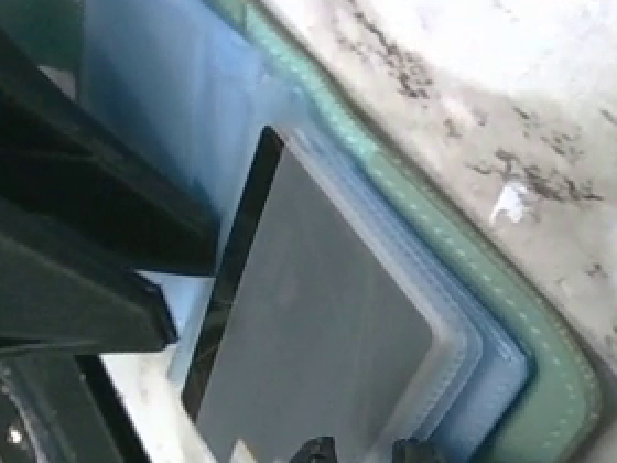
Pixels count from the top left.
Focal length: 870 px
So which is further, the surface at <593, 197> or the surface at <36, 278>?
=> The surface at <36, 278>.
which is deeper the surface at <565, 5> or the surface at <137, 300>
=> The surface at <137, 300>.
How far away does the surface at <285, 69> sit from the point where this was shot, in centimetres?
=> Roughly 17 cm.
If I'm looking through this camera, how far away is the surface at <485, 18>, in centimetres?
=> Roughly 13 cm.
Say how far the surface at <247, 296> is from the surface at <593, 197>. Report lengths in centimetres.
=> Roughly 8 cm.
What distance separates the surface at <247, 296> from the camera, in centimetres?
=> Roughly 18 cm.
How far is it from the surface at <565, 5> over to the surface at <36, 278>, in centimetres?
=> Roughly 11 cm.
